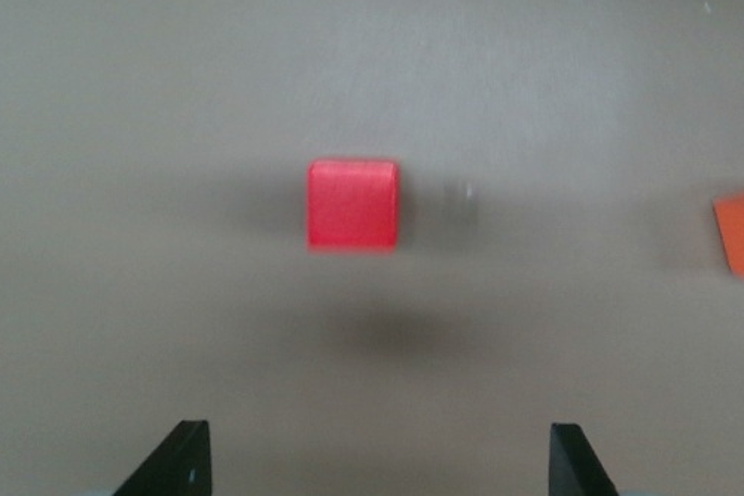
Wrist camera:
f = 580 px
width (the red block at (351, 192)): 5 cm
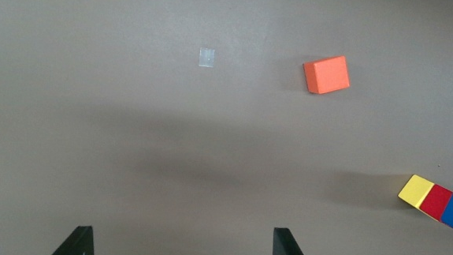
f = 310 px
width (the yellow cube at (415, 190)): 4 cm
